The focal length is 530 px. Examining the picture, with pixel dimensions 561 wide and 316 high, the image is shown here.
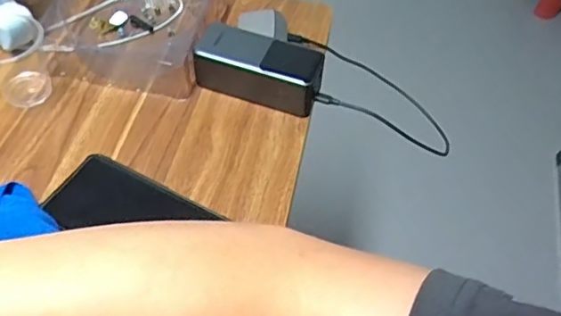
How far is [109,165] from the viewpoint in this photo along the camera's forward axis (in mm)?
491

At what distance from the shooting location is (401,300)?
20.5 centimetres

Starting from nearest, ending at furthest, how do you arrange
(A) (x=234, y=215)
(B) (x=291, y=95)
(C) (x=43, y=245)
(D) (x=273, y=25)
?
(C) (x=43, y=245) → (A) (x=234, y=215) → (B) (x=291, y=95) → (D) (x=273, y=25)

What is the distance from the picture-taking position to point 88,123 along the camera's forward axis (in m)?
0.543

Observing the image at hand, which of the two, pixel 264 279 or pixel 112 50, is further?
pixel 112 50

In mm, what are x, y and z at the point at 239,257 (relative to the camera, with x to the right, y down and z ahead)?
(-16, 39, 212)

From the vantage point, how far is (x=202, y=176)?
511mm

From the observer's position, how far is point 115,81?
1.911 feet

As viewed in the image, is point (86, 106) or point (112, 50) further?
point (112, 50)

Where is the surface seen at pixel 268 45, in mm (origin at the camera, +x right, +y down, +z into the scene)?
(-13, -117, 558)

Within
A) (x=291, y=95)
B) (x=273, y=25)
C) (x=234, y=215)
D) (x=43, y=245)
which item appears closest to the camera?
(x=43, y=245)

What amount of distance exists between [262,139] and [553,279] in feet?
3.380

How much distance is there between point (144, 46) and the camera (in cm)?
61.6

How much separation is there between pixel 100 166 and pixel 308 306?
340 millimetres

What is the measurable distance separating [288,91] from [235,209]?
13.8cm

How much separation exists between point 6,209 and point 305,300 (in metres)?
0.316

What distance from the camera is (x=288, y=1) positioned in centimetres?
68.7

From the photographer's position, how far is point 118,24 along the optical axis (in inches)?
24.98

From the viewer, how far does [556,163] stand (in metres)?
1.471

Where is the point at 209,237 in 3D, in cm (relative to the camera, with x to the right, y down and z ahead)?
(-2.9, 3.2, 21.8)

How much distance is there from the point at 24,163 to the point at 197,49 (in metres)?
0.200

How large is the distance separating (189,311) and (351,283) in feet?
0.209
